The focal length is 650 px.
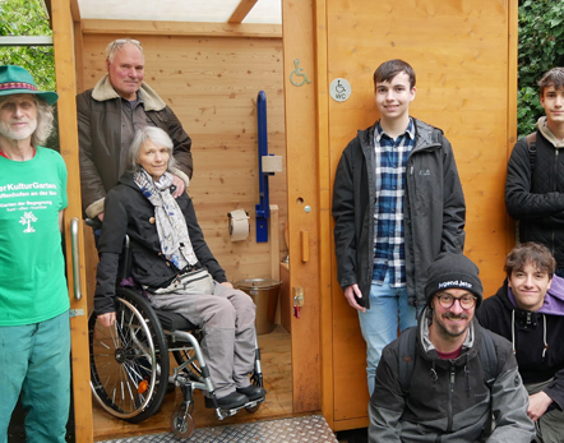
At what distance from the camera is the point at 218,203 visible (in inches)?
213

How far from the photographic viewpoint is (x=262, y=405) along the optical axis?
3.75 metres

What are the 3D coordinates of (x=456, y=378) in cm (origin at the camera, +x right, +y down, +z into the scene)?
(68, 61, 251)

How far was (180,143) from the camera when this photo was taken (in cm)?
400

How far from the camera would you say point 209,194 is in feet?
17.7

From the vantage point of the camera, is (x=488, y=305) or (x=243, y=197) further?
(x=243, y=197)

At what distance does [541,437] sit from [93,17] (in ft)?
14.0

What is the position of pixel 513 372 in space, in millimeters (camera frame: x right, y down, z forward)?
(913, 595, 2543)

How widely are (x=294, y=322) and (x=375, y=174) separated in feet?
3.05

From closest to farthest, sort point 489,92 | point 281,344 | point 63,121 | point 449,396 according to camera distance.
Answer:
1. point 449,396
2. point 63,121
3. point 489,92
4. point 281,344

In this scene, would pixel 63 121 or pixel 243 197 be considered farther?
pixel 243 197

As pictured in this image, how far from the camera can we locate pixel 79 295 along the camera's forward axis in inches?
123

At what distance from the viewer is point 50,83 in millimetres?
11180

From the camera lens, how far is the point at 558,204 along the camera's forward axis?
11.0 feet

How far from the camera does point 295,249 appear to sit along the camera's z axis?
3.50 m

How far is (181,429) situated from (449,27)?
2608 millimetres

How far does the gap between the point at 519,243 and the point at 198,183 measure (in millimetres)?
2654

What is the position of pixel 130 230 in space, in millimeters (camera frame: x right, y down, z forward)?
(-803, 49, 3426)

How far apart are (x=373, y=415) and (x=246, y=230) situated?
2916 millimetres

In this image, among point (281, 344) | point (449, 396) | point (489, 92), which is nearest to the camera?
point (449, 396)

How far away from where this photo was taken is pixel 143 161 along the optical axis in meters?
3.48

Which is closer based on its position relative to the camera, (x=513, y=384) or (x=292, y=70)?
(x=513, y=384)

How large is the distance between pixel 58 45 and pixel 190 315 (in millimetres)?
1462
